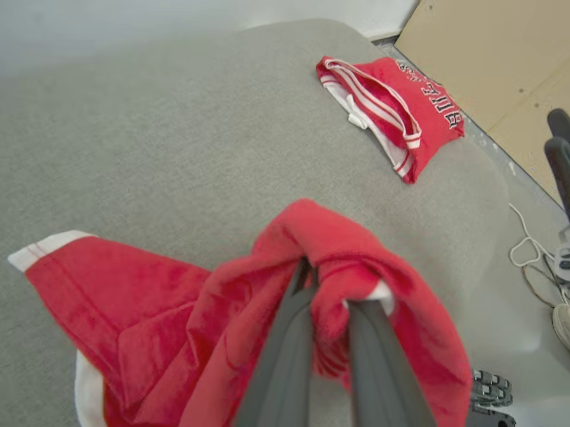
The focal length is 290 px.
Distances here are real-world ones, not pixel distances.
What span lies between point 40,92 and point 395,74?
0.423 meters

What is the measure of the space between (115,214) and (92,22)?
0.441 m

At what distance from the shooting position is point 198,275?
0.207 m

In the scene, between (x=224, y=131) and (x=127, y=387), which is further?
(x=224, y=131)

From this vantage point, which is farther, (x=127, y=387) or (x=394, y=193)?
(x=394, y=193)

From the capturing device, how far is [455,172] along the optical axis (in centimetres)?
41.0

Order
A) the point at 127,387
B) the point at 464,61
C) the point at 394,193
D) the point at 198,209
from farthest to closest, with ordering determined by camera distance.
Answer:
the point at 464,61 > the point at 394,193 > the point at 198,209 > the point at 127,387

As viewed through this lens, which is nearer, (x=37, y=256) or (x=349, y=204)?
(x=37, y=256)

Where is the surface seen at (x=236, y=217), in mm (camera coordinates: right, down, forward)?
(-42, 3, 261)

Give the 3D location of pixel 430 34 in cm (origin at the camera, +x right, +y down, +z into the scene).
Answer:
(66.2, -82.9, 123.1)

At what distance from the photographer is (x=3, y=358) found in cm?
17.9

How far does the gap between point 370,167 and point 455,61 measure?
4.164ft

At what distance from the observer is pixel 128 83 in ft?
1.010

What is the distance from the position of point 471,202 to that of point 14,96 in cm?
53.1

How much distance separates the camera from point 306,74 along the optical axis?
15.75 inches

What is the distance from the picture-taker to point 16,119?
0.258m

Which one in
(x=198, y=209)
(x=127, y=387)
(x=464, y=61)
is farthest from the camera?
(x=464, y=61)

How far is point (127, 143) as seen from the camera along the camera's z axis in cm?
26.9

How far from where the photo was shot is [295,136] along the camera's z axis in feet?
1.076

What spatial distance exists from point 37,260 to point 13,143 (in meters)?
0.121

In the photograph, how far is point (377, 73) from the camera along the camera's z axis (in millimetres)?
408

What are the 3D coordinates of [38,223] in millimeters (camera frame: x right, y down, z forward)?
(-172, 7, 219)

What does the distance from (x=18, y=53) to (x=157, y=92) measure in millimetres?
329
